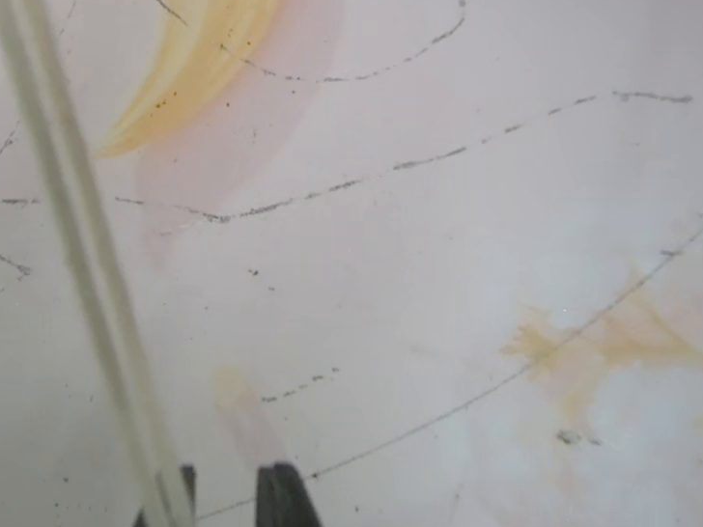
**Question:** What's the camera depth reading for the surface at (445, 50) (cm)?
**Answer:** 20.0 cm

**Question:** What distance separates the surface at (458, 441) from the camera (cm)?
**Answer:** 17.7 cm

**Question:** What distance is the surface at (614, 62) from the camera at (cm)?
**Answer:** 19.7 cm

